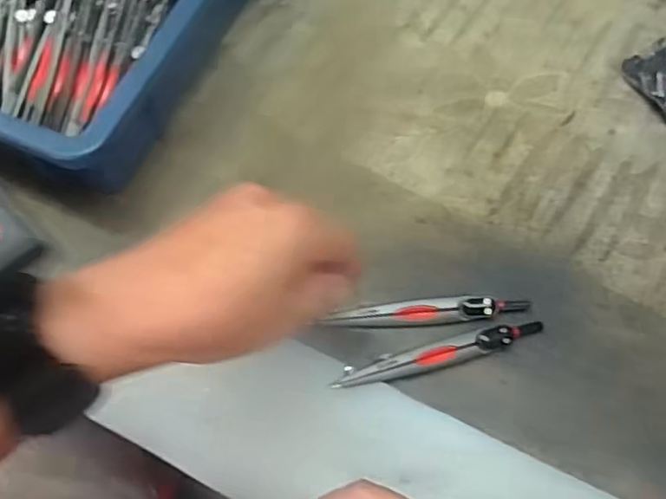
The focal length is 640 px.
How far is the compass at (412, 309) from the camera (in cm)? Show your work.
Endpoints: (321, 320), (530, 304)
Physical span ≈ 12.9 cm
Span in pixels = sqrt((530 - 321)^2 + (320 - 304)^2) = 210 px
Depth = focal length * physical span / span in pixels = 640 * 12.9 / 210 = 39.3 cm
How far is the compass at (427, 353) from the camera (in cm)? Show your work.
Endpoints: (331, 386), (543, 325)
Physical span ≈ 13.1 cm
Span in pixels = sqrt((543 - 331)^2 + (386 - 325)^2) = 221 px
Depth = focal length * physical span / span in pixels = 640 * 13.1 / 221 = 37.9 cm
